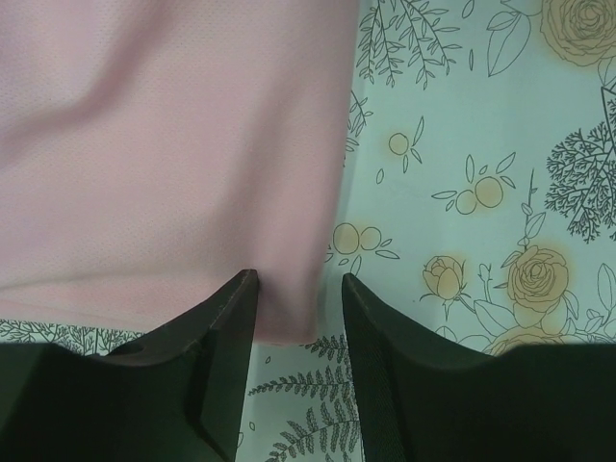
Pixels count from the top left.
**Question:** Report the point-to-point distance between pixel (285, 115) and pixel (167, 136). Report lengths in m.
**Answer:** 0.047

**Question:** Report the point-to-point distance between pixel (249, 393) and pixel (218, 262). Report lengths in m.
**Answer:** 0.058

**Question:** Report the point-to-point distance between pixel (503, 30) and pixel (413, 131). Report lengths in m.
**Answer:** 0.052

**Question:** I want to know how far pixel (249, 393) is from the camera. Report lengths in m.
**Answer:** 0.161

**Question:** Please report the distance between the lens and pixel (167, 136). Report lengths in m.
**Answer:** 0.148

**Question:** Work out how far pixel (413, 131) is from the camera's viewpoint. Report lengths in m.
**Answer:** 0.149

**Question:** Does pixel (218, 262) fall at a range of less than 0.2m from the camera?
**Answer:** Yes.

